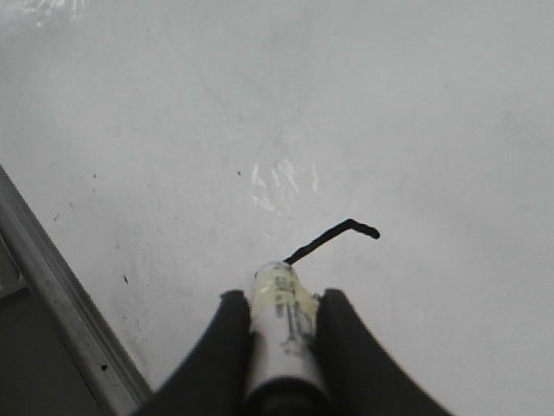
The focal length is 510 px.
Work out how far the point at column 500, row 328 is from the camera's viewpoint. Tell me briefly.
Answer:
Looking through the camera, the point at column 500, row 328 is about 16.4 centimetres away.
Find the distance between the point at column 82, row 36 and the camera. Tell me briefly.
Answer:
From the viewpoint of this photo, the point at column 82, row 36 is 29.5 centimetres away.
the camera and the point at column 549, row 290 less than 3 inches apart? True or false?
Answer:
false
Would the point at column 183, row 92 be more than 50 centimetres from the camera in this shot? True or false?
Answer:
false
